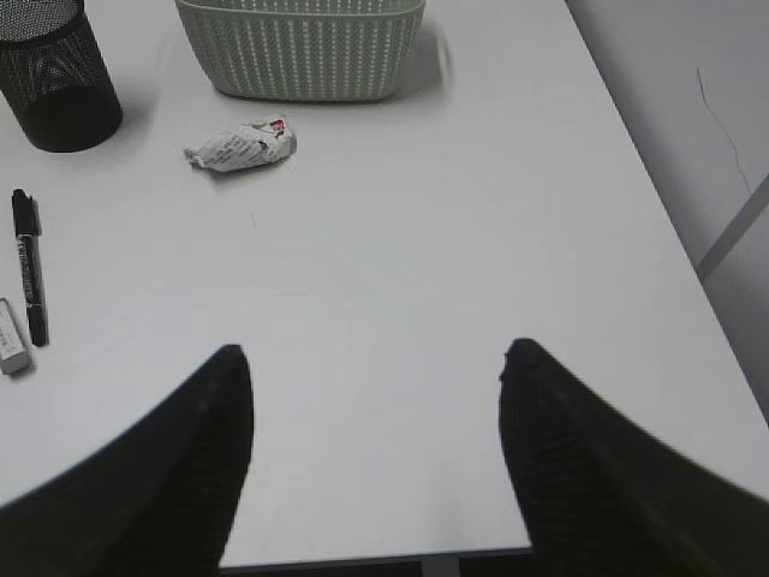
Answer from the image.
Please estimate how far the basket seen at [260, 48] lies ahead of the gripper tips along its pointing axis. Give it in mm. 397 mm
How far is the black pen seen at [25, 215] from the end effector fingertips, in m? 0.393 m
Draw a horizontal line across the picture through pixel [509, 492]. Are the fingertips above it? Yes
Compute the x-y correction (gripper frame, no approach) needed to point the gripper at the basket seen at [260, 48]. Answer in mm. Left by 87 mm; up by 37 mm
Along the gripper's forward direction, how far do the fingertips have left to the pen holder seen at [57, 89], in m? 0.353 m
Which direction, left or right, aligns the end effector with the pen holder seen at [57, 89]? Left
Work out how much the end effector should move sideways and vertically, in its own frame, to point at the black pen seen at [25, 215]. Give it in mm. Left by 243 mm; down by 66 mm
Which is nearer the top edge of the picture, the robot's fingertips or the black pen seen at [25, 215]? The black pen seen at [25, 215]
